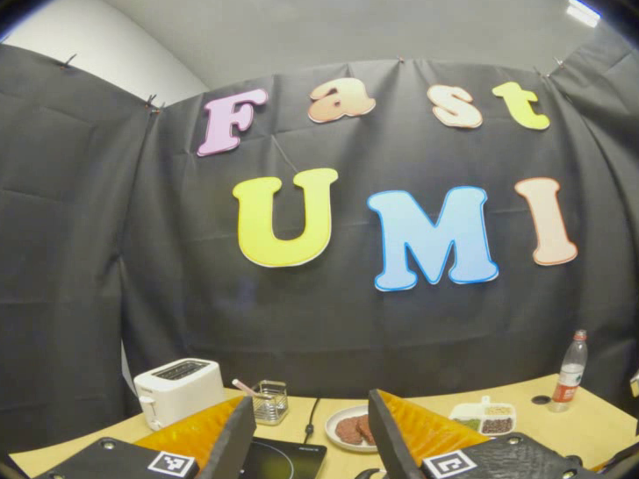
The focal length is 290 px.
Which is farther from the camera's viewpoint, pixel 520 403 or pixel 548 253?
pixel 548 253

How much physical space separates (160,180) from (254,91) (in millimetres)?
614

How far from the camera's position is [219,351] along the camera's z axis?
833mm

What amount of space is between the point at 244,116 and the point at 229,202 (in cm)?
46.1

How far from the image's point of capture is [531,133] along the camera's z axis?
32.96 inches

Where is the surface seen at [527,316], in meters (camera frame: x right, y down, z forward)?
(0.664, 0.260, 0.684)

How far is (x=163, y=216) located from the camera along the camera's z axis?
97.6 centimetres

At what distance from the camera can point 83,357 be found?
24.88 inches

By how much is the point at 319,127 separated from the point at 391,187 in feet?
1.247

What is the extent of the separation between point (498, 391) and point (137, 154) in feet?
5.854

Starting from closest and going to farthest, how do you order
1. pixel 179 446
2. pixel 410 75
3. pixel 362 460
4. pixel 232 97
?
pixel 179 446 → pixel 362 460 → pixel 410 75 → pixel 232 97

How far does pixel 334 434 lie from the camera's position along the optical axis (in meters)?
0.499

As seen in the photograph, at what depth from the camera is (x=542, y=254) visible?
71.7cm

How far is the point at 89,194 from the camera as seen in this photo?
0.829m

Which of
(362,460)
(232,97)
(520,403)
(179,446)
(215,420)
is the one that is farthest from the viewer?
(232,97)

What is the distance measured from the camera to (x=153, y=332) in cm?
86.7

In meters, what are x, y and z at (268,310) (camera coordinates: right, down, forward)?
(-0.160, 0.252, 0.837)

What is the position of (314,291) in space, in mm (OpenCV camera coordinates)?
(-14, 178, 829)

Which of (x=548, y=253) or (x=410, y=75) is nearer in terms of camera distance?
(x=548, y=253)

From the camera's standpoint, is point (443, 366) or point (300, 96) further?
point (300, 96)

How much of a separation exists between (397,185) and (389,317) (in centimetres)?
46.5

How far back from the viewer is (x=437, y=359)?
719mm

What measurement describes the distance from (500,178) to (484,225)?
0.219m
